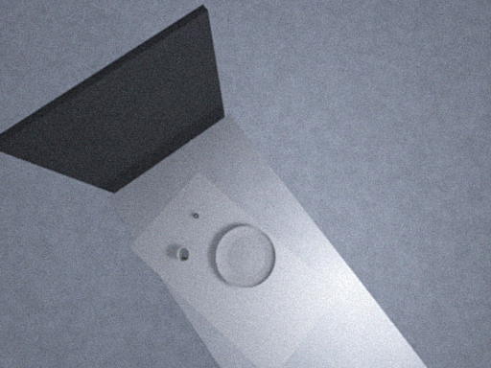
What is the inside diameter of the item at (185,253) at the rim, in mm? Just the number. 39
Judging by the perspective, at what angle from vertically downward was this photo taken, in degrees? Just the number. 10
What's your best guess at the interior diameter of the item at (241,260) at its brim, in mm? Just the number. 198
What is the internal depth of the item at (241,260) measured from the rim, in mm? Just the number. 17
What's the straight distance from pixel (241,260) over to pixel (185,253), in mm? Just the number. 190
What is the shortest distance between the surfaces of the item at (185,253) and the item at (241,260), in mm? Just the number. 84
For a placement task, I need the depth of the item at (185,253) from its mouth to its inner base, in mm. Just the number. 19
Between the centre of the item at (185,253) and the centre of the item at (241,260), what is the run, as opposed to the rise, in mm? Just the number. 209
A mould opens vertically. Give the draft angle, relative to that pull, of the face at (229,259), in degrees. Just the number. 87
